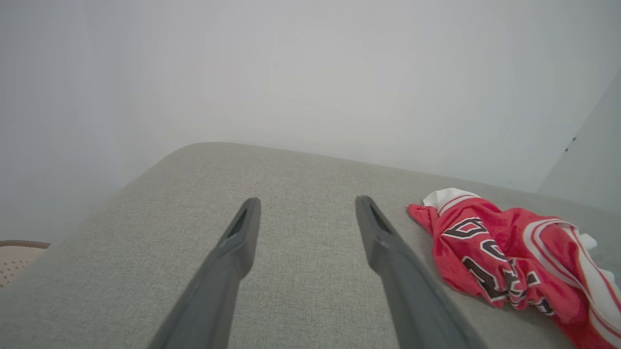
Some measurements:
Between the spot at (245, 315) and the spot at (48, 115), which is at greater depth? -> spot at (48, 115)
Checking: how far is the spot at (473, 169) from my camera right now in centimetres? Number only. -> 73.2
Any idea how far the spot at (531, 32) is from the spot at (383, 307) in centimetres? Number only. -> 73.2
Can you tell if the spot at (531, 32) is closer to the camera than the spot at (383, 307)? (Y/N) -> N
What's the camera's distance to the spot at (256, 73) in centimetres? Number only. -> 56.8
